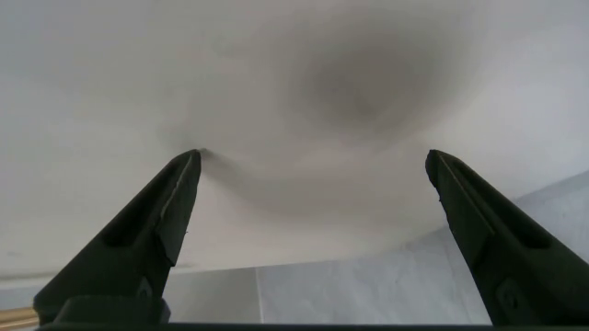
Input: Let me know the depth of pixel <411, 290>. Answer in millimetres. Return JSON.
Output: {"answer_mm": 646}
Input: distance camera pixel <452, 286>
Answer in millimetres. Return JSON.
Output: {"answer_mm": 596}
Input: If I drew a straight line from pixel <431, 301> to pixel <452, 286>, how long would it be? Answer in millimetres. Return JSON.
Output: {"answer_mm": 55}
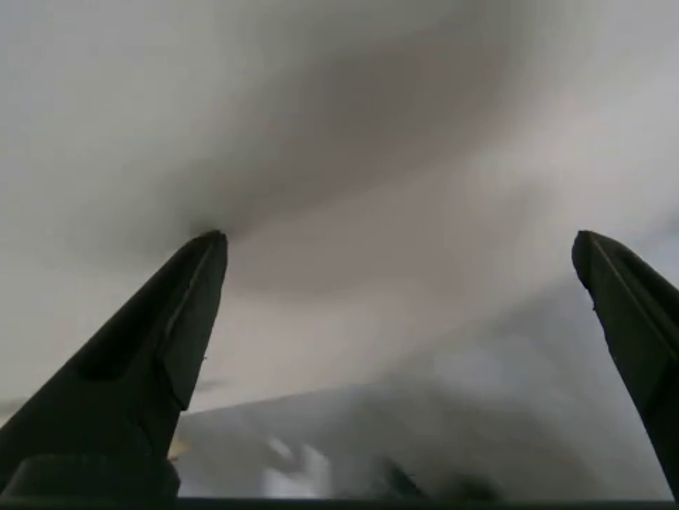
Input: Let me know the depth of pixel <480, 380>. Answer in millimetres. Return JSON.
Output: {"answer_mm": 686}
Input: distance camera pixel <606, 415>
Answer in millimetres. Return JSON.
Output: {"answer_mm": 594}
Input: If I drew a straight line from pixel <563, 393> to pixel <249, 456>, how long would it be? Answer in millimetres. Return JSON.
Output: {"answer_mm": 566}
